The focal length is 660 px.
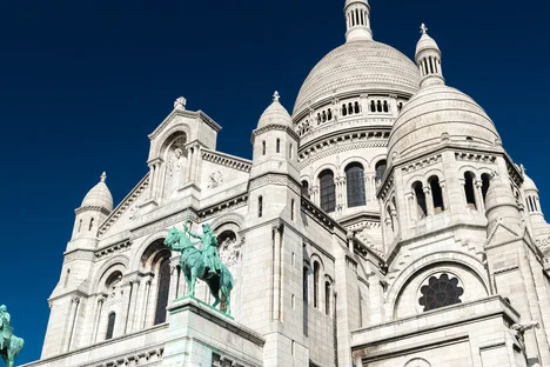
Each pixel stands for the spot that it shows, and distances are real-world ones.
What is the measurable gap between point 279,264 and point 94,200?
16505 mm

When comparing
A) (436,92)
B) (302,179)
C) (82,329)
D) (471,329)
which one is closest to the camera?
(471,329)

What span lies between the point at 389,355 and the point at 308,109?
32323 millimetres

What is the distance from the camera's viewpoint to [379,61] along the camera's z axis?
5979 cm

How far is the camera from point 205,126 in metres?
37.2

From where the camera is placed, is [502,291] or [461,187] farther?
[461,187]

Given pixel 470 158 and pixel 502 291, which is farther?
pixel 470 158

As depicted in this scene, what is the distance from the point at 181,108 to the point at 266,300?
15397 mm

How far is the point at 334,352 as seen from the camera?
1195 inches

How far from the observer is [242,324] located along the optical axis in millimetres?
26916

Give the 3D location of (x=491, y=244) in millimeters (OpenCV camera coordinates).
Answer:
(10686, 2982, 32063)

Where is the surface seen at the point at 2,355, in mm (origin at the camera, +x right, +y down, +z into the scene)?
(-12715, 8050, 31190)

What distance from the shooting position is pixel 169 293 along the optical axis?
103 feet

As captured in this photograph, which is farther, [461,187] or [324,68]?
[324,68]

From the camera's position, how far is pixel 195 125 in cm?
3677

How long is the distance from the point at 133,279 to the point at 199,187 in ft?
18.8

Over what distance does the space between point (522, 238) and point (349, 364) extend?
33.6 ft

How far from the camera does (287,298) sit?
27227 mm

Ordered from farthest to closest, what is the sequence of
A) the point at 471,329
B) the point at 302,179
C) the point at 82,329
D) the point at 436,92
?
the point at 302,179 → the point at 436,92 → the point at 82,329 → the point at 471,329

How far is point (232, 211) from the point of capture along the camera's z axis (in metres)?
31.8

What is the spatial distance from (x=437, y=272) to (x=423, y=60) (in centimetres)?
2121

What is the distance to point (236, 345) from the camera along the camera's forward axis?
79.7 ft

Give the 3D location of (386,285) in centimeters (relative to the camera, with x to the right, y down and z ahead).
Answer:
(614, 561, 3613)
